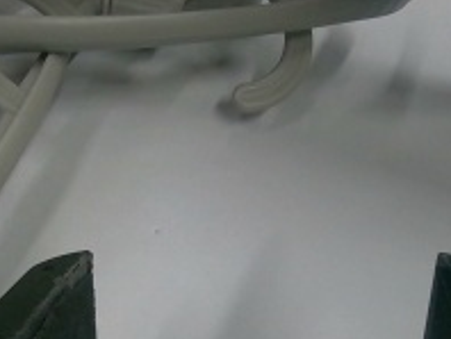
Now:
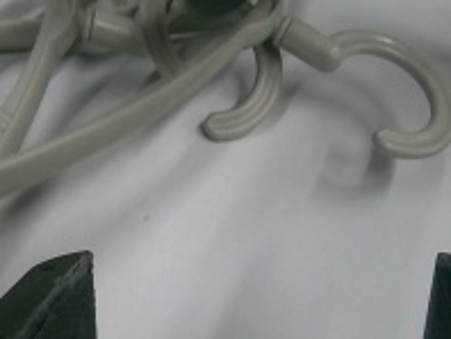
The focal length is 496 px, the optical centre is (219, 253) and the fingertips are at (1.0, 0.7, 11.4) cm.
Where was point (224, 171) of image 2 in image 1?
[243, 155]
